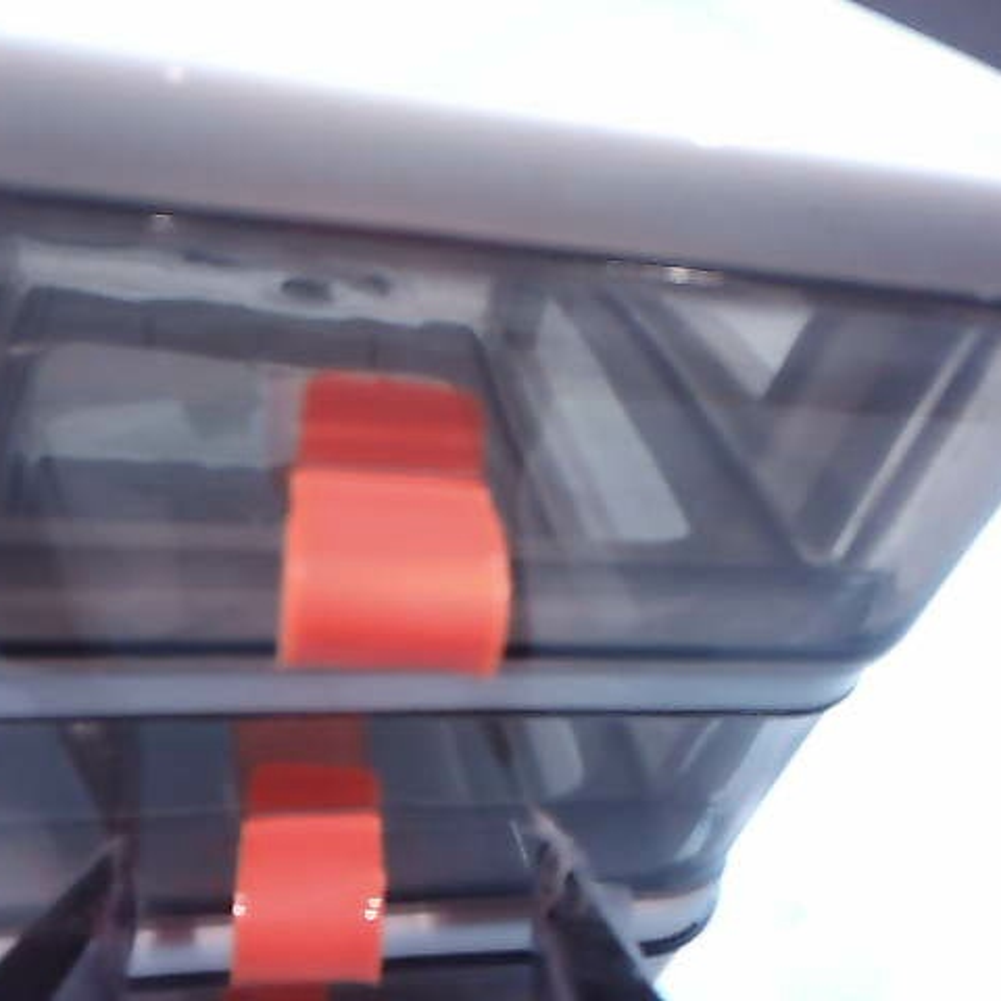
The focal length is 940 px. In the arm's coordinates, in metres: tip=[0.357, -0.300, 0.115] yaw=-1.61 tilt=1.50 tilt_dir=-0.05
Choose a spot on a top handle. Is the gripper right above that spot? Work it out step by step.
Top handle: pixel (393, 566)
Spot straight below the gripper: (313, 967)
Error right in the image ≈ 0.000 m
Error up in the image ≈ 0.017 m
Image right, in the arm's axes = (cos(yaw), sin(yaw)) = (cos(-1.61), sin(-1.61)) = (-0.039, -0.999)
Image up, in the arm's axes = (-sin(yaw), cos(yaw)) = (0.999, -0.039)
Move = error right × image right + error up × image up = 0.000 × (-0.039, -0.999) + 0.017 × (0.999, -0.039) = (0.017, -0.001) m
Goal = tip + move = (0.357, -0.300) + (0.017, -0.001) = (0.374, -0.301) m
Distance to move = √(0.017² + (-0.001)²) = 0.017 m
Lined up (within 0.02 m)? 0.017 < 0.02, so yes
